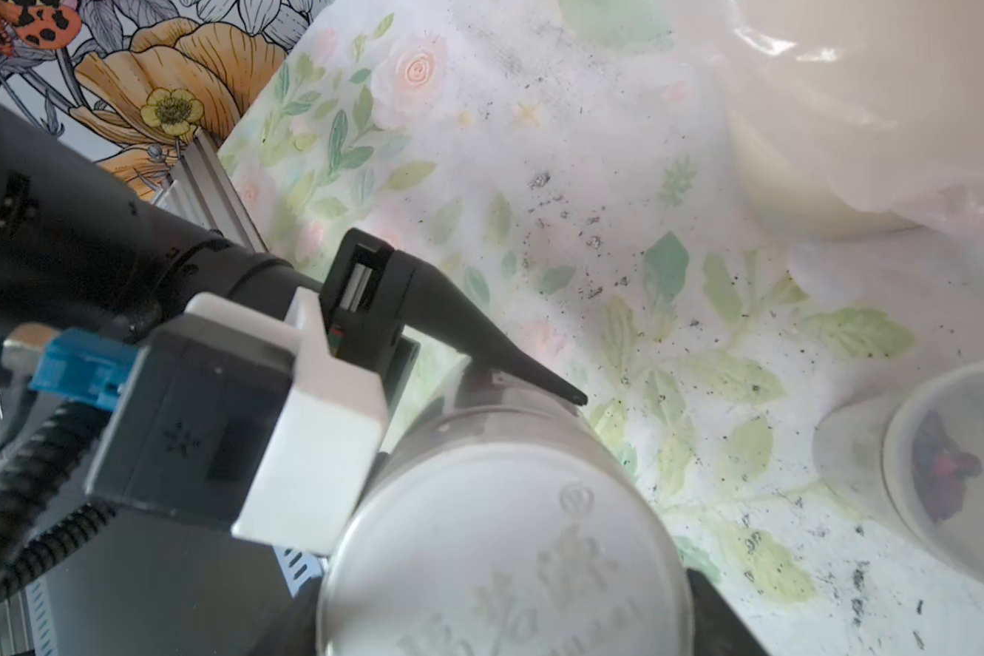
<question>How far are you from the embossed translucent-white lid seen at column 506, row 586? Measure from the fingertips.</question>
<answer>1.6 cm</answer>
